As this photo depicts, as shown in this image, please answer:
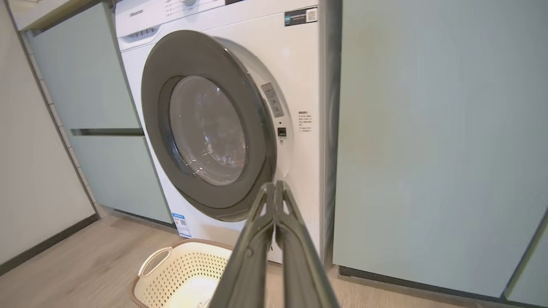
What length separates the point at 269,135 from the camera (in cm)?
47.6

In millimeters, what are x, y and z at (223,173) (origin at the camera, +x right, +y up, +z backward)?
(-152, -61, -632)

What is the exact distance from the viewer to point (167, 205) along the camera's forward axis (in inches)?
32.51

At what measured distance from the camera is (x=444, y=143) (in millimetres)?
393

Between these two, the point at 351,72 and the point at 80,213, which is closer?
the point at 351,72

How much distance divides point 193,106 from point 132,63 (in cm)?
22.3

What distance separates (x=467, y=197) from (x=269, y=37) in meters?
0.525

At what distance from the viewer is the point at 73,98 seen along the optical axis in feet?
2.579

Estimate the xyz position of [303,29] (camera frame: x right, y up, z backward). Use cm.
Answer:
(5.7, 24.1, -40.1)

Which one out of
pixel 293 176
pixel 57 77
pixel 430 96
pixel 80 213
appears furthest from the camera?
pixel 80 213

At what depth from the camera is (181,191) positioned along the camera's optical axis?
68.5 centimetres

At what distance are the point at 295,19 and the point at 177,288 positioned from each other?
0.806 m

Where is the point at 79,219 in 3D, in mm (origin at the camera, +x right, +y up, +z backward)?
(-1032, -351, -1064)

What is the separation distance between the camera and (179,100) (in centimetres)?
60.5

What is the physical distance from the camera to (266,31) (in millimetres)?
427

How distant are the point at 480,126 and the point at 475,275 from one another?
0.371m

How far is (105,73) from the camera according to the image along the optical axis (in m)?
0.660

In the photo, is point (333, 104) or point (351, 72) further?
point (333, 104)

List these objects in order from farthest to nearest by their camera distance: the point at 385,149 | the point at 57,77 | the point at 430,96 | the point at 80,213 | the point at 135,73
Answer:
the point at 80,213 → the point at 57,77 → the point at 135,73 → the point at 385,149 → the point at 430,96

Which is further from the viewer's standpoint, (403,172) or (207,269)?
(207,269)

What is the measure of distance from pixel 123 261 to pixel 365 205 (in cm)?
92.4

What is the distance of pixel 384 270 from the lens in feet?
1.816

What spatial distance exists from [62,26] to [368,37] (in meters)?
0.962
